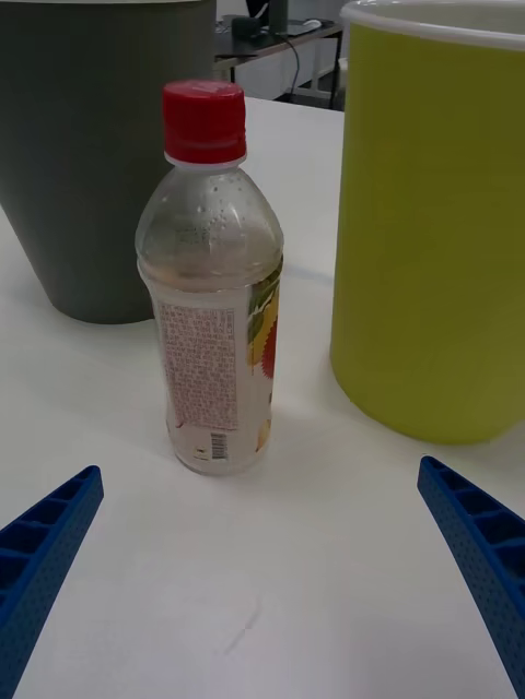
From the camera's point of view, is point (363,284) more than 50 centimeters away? No.
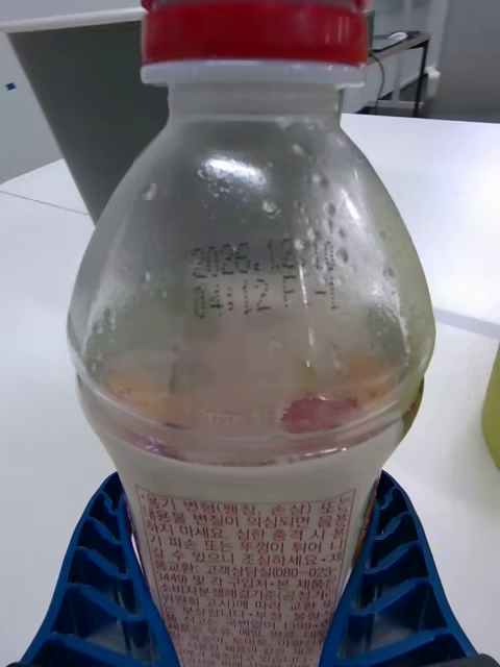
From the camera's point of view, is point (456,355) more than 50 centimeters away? No.
